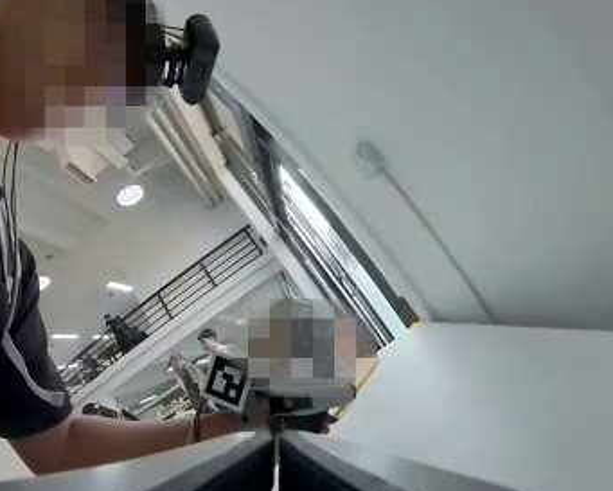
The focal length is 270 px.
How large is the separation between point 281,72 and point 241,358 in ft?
2.976

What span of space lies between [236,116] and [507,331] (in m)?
2.466

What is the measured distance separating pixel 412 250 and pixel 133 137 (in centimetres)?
487.6

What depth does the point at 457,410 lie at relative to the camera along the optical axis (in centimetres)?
33.1

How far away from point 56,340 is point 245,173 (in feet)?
20.629

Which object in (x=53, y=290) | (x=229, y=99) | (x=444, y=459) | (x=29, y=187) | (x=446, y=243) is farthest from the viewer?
(x=53, y=290)

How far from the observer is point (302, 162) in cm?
112.7

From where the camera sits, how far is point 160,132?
371.6cm

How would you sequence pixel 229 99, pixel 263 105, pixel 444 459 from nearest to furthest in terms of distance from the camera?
pixel 444 459
pixel 263 105
pixel 229 99

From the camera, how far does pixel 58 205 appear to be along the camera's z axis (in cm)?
406.6

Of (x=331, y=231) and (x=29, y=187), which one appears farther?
(x=29, y=187)

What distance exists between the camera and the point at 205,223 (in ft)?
18.751

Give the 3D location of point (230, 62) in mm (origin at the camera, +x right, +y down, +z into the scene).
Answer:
(-314, -840, 1113)

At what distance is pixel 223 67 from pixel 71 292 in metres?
6.807

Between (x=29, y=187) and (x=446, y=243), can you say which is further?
(x=29, y=187)

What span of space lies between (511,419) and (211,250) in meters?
5.897

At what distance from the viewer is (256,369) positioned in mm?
293

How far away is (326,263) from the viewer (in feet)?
10.500

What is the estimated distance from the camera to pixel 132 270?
17.717 ft

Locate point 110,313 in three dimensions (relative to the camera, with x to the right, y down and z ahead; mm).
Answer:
(-4637, 1494, 5288)

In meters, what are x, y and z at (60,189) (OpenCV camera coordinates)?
(-4.469, -1.234, 3.879)

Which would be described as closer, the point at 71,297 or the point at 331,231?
the point at 331,231

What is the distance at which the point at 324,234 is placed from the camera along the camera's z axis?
105.62 inches
